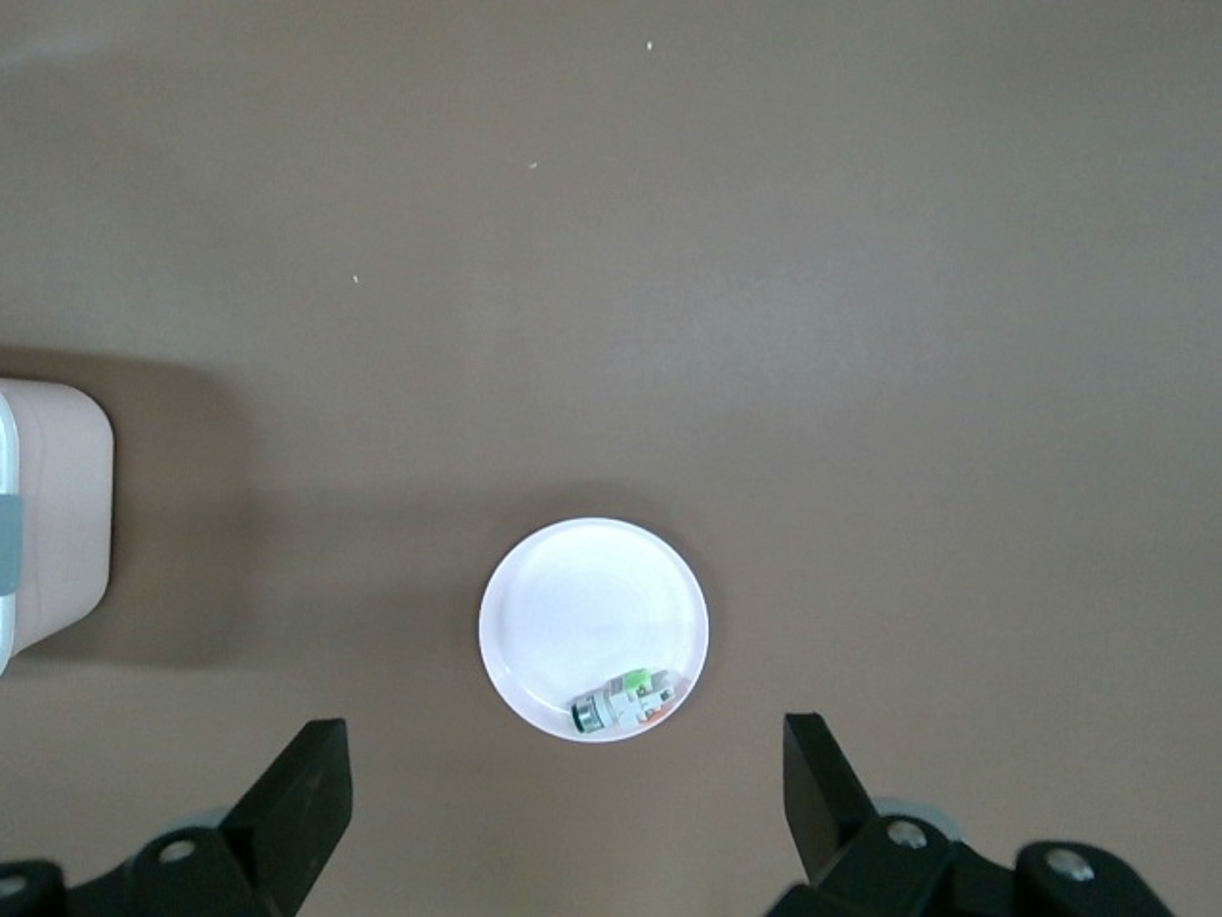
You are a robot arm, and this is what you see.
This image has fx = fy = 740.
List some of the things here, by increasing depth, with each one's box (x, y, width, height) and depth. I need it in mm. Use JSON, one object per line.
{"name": "white plastic container", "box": [0, 378, 113, 294], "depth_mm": 513}
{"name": "white round plate", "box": [479, 518, 229, 225], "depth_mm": 605}

